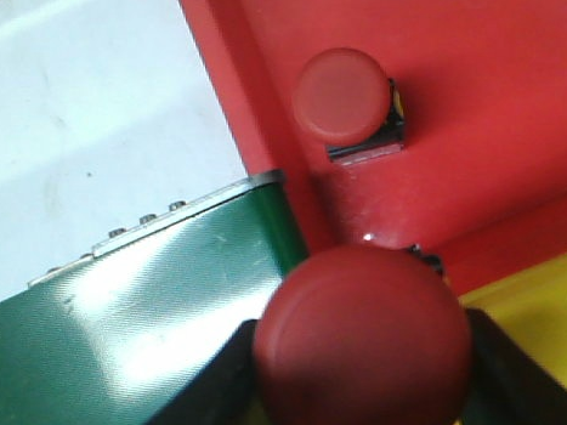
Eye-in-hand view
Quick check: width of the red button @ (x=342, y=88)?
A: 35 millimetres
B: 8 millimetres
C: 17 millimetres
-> A
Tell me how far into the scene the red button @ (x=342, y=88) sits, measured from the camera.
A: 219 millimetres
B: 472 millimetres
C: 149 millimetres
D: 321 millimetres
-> A
